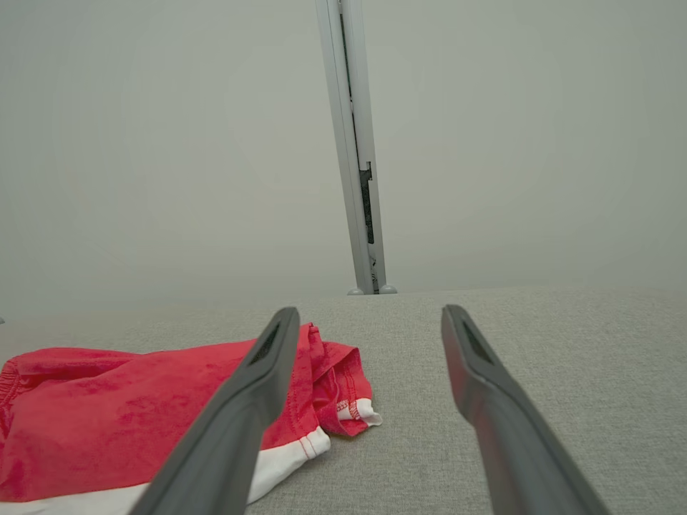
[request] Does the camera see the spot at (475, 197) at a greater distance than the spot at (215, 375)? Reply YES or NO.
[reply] YES
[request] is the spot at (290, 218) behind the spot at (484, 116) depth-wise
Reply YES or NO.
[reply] YES
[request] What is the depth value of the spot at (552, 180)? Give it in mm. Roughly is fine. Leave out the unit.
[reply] 631
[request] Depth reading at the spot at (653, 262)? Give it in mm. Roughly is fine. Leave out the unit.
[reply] 645
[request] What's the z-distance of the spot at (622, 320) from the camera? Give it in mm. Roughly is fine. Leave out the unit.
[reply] 328
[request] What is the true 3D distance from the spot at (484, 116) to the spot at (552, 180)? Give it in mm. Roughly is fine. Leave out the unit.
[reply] 173
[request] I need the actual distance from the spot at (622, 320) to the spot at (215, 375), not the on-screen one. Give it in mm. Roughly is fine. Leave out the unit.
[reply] 377
